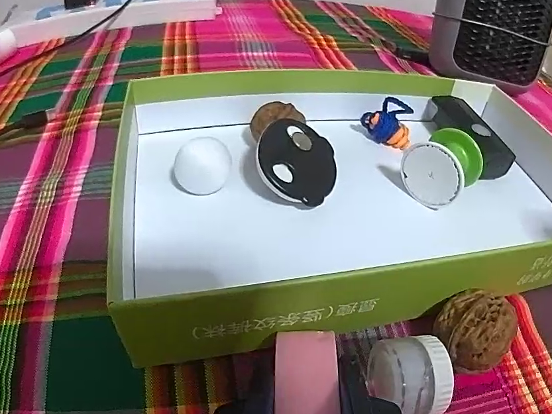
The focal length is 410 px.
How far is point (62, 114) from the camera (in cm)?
22.0
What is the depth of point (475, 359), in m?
0.124
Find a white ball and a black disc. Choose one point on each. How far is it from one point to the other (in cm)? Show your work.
White ball: pixel (203, 164), depth ~ 16.9 cm
Black disc: pixel (296, 167), depth ~ 17.7 cm
Offset in the image plane ~ 4.0 cm
Depth offset = 17.7 - 16.9 = 0.8 cm
Straight-line distance = sqrt(offset in the image plane**2 + depth offset**2) = sqrt(4.0**2 + 0.8**2) = 4.1 cm
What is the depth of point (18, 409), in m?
0.107
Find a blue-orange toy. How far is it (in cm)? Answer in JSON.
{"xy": [389, 126], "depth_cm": 21.8}
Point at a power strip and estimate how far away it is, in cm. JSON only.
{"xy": [157, 12], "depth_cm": 34.4}
